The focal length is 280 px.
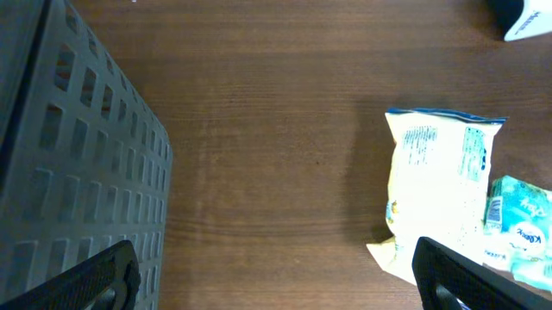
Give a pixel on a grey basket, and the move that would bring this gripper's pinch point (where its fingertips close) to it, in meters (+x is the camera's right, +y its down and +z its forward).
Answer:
(69, 171), offset (-0.117, -0.025, 0.062)

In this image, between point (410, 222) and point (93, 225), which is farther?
point (410, 222)

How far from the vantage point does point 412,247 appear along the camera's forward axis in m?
0.306

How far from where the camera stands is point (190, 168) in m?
0.389

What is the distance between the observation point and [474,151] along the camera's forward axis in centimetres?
32.0

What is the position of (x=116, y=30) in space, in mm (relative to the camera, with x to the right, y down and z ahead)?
(-259, -203, 449)

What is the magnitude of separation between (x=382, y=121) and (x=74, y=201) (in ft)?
1.189

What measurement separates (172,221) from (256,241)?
0.116 m

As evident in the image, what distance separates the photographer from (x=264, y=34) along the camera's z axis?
437 millimetres

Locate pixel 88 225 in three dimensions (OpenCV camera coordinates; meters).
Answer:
(-0.121, 0.045, 0.178)

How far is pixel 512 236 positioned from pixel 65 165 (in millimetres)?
407

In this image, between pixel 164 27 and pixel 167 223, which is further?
pixel 164 27

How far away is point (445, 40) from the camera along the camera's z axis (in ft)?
1.385

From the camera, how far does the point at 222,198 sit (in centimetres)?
37.7

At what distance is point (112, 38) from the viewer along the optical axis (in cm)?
44.6

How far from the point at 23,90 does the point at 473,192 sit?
39.4 cm

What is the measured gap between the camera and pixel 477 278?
69 mm

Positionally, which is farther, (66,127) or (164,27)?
(164,27)
